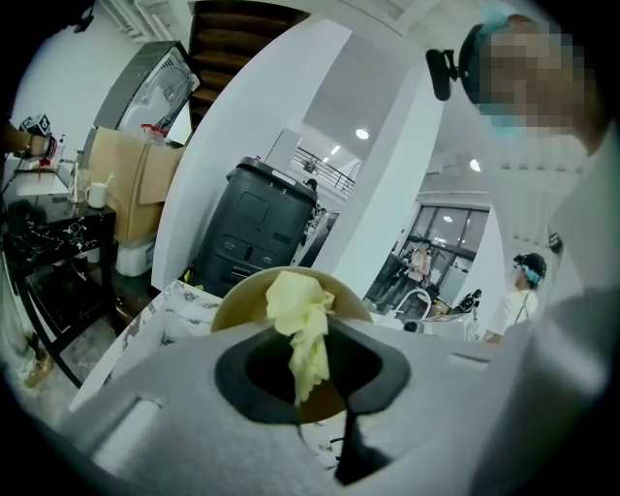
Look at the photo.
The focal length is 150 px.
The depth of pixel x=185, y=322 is 31 cm.
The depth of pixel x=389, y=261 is 148 cm.
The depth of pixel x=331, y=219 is 116 cm.
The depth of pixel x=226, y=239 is 74 cm.
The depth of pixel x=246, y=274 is 81 cm.
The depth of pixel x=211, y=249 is 73 cm.
